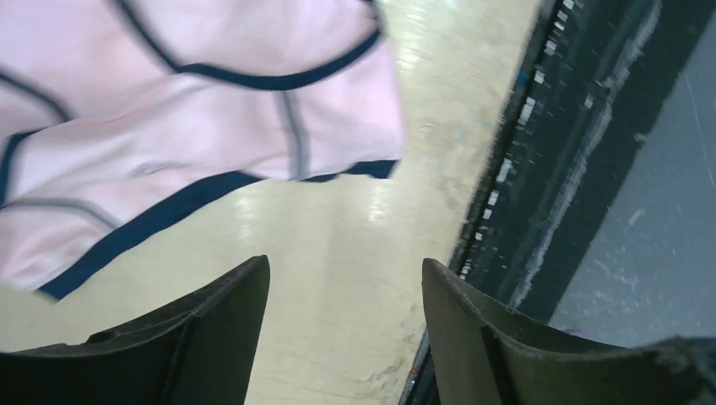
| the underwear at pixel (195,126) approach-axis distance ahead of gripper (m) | 0.10 |
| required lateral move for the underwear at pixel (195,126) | left |
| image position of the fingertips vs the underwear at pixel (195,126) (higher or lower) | lower |
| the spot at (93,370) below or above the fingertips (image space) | below |
